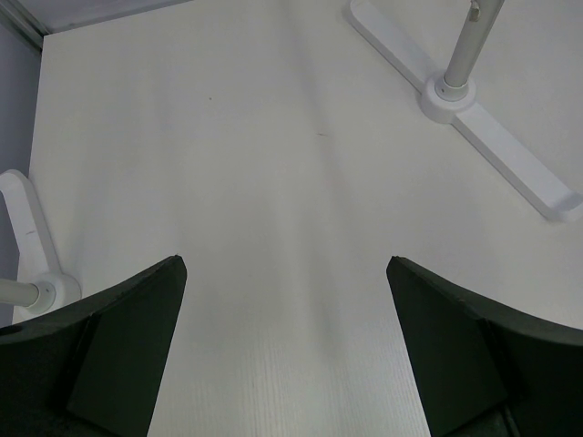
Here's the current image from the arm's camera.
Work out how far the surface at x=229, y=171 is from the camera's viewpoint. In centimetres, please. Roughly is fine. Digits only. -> 44
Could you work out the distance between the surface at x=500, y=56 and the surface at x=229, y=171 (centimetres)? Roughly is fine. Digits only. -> 36
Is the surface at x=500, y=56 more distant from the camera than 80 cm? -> no
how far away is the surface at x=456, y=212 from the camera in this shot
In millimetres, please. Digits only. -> 382
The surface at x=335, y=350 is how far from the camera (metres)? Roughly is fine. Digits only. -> 0.36
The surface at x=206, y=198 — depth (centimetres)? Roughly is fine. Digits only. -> 43
